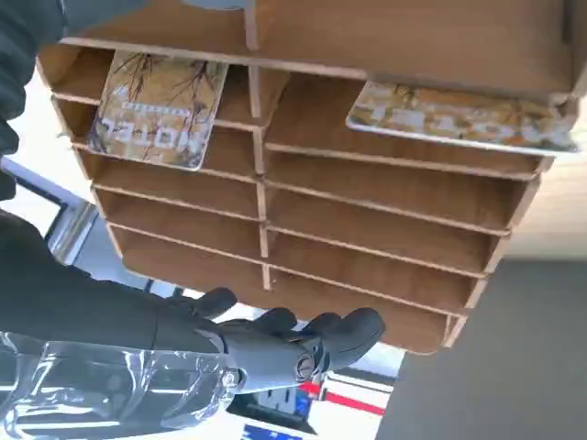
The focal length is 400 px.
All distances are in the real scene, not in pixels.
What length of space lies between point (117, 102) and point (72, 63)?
0.04 metres

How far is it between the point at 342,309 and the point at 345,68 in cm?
13.4

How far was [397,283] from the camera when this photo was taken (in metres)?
0.20

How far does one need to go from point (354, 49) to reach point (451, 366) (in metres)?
0.29

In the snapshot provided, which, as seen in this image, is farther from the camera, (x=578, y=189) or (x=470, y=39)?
(x=578, y=189)

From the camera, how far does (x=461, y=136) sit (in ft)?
0.32

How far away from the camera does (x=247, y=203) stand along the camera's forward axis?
19.4cm

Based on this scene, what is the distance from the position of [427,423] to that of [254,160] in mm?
256

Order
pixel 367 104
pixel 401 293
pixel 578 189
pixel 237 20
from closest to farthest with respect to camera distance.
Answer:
pixel 367 104 → pixel 237 20 → pixel 401 293 → pixel 578 189

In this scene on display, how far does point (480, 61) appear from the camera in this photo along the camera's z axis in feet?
0.41

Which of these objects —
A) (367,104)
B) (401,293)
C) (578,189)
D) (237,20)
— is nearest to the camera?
(367,104)

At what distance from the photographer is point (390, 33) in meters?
0.14

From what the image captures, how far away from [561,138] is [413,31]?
64 mm

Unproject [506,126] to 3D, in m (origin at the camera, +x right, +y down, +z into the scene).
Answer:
(0.055, -0.024, 0.104)

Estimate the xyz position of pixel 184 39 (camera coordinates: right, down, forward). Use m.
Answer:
(-0.040, -0.067, 0.146)

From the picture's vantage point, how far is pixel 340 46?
13.6cm

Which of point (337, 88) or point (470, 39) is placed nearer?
point (470, 39)

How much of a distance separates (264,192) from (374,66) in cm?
7.3

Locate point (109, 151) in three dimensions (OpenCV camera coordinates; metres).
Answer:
(-0.077, -0.029, 0.164)

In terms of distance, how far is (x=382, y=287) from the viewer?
0.20 meters

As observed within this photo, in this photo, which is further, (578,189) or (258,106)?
(578,189)

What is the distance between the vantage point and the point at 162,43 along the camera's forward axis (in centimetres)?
14.6

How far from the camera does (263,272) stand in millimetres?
213
